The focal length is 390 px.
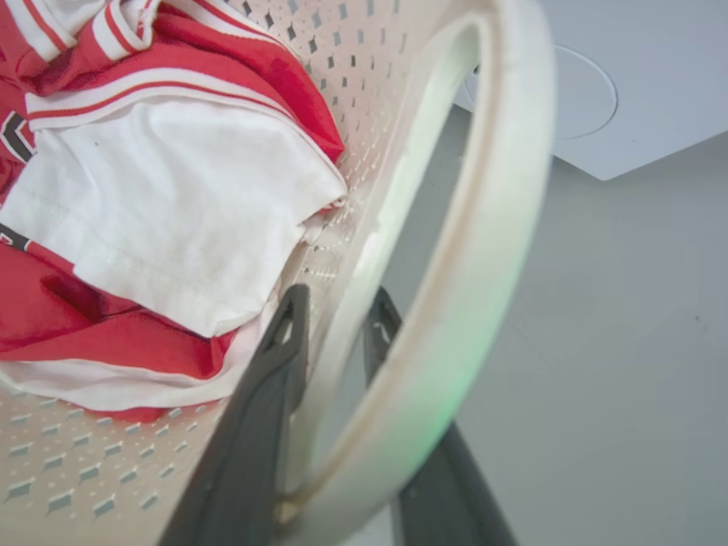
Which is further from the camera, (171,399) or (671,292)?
(671,292)

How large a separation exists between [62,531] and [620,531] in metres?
0.313

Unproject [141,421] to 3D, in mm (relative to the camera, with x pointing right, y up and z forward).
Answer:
(-106, -71, 177)

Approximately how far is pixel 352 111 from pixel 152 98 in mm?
103

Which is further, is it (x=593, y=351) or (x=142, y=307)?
(x=593, y=351)

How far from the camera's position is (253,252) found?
0.651 feet

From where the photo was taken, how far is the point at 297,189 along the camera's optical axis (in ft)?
0.658

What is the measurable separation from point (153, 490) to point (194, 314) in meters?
0.079

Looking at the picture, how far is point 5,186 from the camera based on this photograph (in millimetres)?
193

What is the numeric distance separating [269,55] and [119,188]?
102 mm

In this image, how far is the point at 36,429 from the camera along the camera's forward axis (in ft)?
0.469

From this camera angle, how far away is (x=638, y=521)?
0.863ft

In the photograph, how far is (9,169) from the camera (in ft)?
0.628

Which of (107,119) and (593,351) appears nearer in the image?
(107,119)

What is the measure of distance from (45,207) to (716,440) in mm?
422

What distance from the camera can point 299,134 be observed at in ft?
0.651

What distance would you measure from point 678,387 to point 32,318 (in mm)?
383

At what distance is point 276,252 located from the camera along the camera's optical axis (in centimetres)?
20.0

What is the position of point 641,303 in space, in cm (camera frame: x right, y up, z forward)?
(18.1, -2.0, 26.9)

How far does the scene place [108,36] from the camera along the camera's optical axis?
19.1 centimetres

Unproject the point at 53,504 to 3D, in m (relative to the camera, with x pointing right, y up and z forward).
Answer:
(-0.103, -0.077, 0.118)
